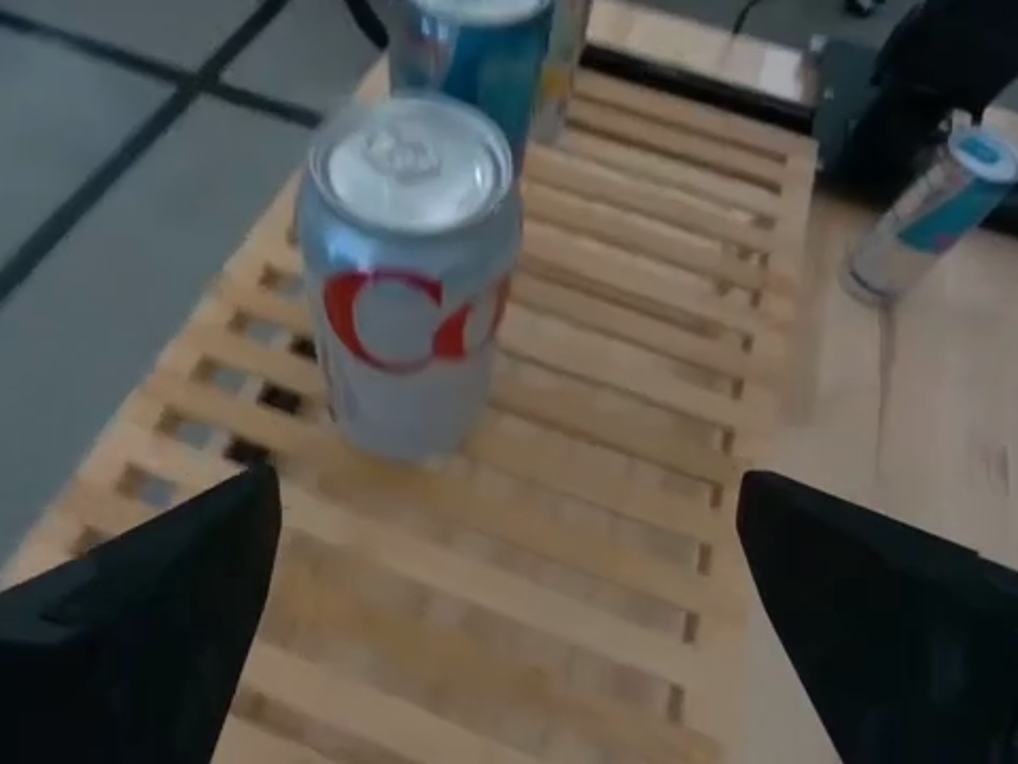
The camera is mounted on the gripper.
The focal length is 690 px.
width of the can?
56 millimetres

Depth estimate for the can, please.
176 millimetres

